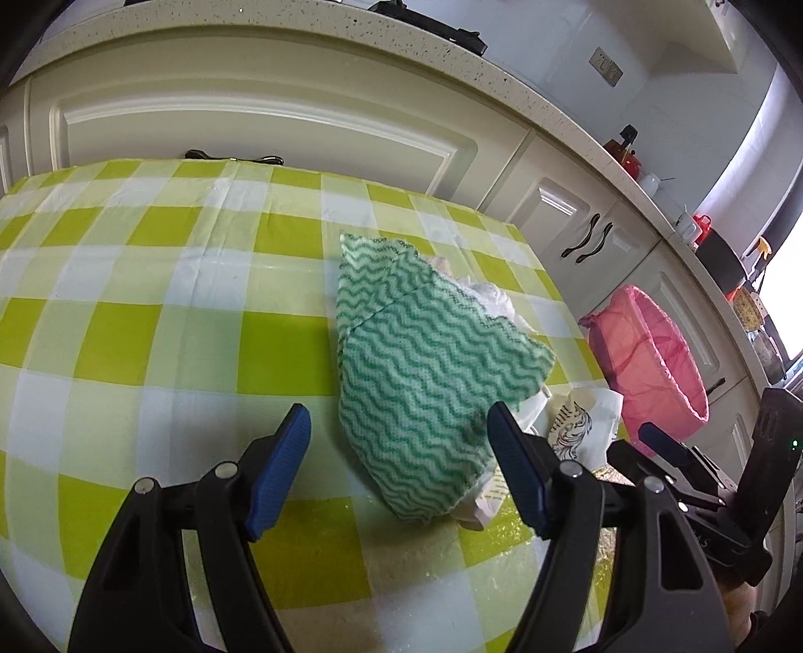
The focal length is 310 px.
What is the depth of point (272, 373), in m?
0.17
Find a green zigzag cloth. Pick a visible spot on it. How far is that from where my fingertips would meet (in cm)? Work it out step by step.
Where the fingertips would meet: at (399, 411), depth ≈ 13.1 cm
Green zigzag cloth: at (425, 363), depth ≈ 13.2 cm
Forward = object depth − fingertip depth = 13.2 − 13.1 = 0.1 cm
Right of the fingertips ≈ 1.1 cm
Down from the fingertips ≈ -2.1 cm
Total distance = √(forward² + right² + down²) = √(0.1² + 1.1² + (-2.1)²) = 2.4 cm
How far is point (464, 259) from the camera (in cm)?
32.3
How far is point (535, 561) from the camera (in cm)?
14.9
